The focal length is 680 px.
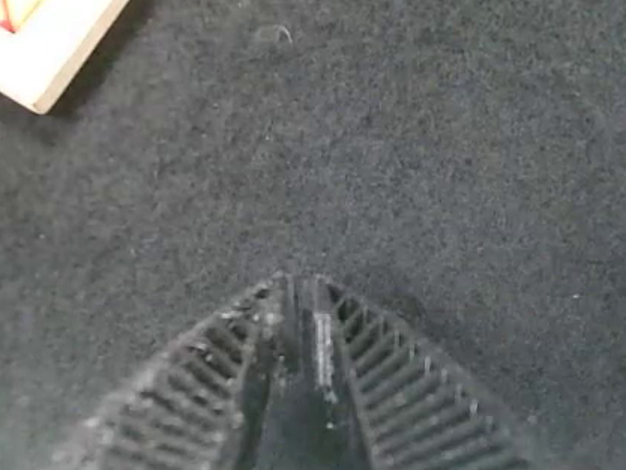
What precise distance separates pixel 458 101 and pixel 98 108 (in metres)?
0.079

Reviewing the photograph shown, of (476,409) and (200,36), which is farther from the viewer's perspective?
(200,36)

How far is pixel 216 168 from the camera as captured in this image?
5.71 inches

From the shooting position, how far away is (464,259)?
0.153m

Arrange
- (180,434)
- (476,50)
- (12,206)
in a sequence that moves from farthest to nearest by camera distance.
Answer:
(476,50) > (12,206) > (180,434)

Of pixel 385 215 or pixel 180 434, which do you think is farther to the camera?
pixel 385 215

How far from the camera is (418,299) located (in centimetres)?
15.0

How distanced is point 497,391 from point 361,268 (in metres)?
0.041

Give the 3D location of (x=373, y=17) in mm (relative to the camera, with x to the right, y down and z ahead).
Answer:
(14, -50, 154)

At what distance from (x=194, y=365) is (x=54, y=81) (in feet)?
0.219

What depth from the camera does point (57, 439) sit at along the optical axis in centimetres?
13.4

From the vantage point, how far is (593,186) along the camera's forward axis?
160mm

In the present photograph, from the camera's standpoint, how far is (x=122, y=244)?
5.51 inches

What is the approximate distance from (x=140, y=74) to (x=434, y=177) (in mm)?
68

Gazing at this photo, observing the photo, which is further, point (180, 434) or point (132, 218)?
point (132, 218)

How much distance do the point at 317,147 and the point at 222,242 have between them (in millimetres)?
29

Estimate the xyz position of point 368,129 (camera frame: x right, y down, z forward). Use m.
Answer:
(0.012, -0.024, 0.152)

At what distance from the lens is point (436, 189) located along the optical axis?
153 millimetres

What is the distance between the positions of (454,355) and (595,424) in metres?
0.037

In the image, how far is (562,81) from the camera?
0.161 metres

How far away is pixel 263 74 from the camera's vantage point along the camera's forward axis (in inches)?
5.86

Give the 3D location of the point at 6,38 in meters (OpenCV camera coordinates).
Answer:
(-0.059, -0.038, 0.134)

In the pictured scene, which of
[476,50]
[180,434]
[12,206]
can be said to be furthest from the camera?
[476,50]
